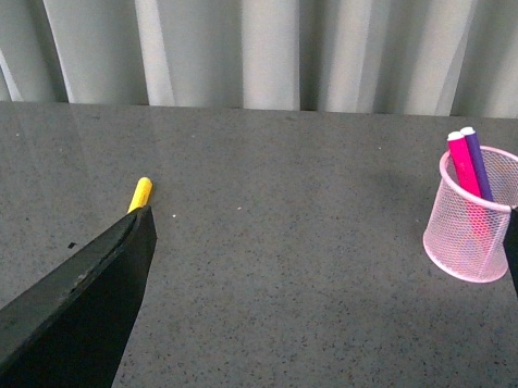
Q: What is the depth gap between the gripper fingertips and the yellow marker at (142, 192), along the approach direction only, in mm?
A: 298 millimetres
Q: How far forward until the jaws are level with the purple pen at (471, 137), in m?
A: 0.253 metres
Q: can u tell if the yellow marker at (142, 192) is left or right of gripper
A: left
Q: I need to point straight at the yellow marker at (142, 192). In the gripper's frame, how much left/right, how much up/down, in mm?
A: left: 164 millimetres, then down: 222 millimetres
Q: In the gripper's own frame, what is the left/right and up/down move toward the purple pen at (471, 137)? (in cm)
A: right: 15.6 centimetres, then down: 12.6 centimetres
